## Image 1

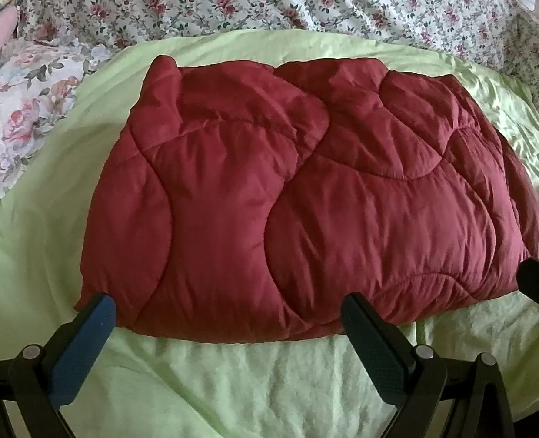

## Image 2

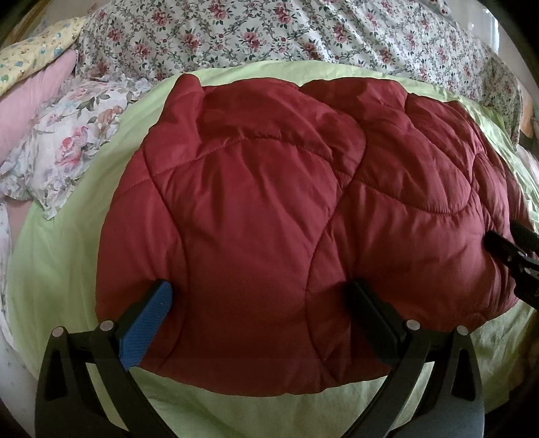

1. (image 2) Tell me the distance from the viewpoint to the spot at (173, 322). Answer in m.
The spot at (173, 322) sits 0.100 metres from the camera.
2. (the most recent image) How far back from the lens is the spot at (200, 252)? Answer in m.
The spot at (200, 252) appears at a camera distance of 0.103 metres.
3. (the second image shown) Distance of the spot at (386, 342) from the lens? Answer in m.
The image puts the spot at (386, 342) at a depth of 0.060 metres.
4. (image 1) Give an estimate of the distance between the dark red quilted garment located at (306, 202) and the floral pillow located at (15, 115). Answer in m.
From the dark red quilted garment located at (306, 202) to the floral pillow located at (15, 115) it is 0.513 metres.
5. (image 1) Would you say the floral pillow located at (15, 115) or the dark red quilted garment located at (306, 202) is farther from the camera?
Of the floral pillow located at (15, 115) and the dark red quilted garment located at (306, 202), the one farther from the camera is the floral pillow.
